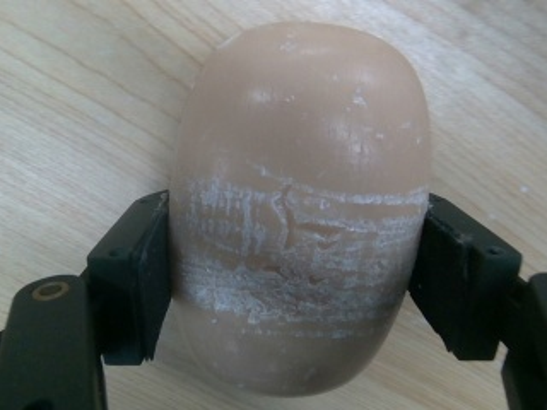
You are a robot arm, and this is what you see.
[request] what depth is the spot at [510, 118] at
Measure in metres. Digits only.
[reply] 0.097
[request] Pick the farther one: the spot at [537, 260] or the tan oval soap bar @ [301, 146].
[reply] spot at [537, 260]
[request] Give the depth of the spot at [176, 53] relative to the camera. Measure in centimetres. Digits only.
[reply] 8.9
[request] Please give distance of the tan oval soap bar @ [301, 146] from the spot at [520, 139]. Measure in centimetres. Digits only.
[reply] 6.9
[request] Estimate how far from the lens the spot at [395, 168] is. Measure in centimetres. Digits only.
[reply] 7.2
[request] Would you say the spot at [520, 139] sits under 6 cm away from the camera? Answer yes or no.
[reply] No.
